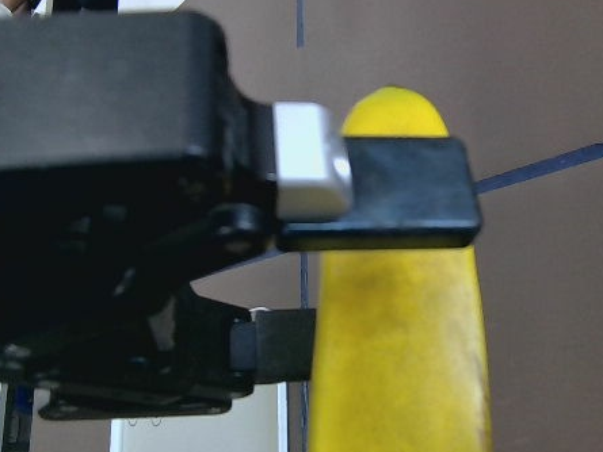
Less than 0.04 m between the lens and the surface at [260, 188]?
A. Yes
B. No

B

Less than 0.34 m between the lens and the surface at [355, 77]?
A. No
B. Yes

A

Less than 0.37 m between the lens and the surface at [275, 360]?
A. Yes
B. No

A

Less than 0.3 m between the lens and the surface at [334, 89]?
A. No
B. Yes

A

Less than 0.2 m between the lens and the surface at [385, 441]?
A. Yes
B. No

A

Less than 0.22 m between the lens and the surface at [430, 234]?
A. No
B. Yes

B

